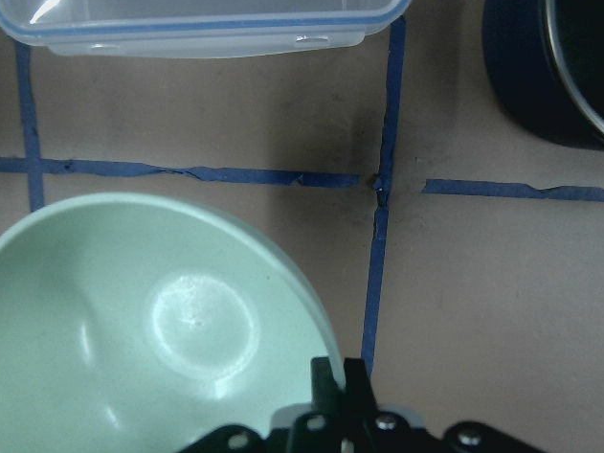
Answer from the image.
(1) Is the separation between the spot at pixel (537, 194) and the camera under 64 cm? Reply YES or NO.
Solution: YES
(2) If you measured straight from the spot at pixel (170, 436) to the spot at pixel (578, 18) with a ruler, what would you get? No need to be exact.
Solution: The vector from the spot at pixel (170, 436) to the spot at pixel (578, 18) has a length of 34 cm.
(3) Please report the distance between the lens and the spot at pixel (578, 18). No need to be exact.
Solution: Looking through the camera, the spot at pixel (578, 18) is about 28 cm away.
